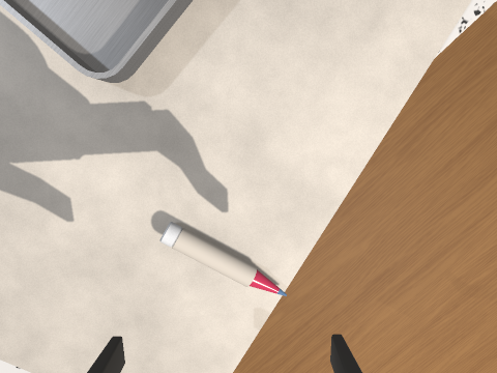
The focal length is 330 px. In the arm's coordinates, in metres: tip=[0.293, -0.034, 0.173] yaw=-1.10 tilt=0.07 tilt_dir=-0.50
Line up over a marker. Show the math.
Marker: pixel (216, 258)
Spot straight below the gripper: (227, 271)
Gap right in the picture ≈ -0.007 m
Gap up in the picture ≈ 0.016 m
Picture right, in the arm's axes = (cos(yaw), sin(yaw)) = (cos(-1.10), sin(-1.10)) = (0.454, -0.891)
Picture up, in the arm's axes = (-sin(yaw), cos(yaw)) = (0.891, 0.454)
Move = gap right * picture right + gap up * picture up = -0.007 * (0.454, -0.891) + 0.016 * (0.891, 0.454) = (0.011, 0.014) m
New position = tip + move = (0.293, -0.034) + (0.011, 0.014) = (0.304, -0.020) m
Distance to move = sqrt(0.011^2 + 0.014^2) = 0.018 m
Lined up to begin with (within 0.02 m)? 0.018 < 0.02, so yes
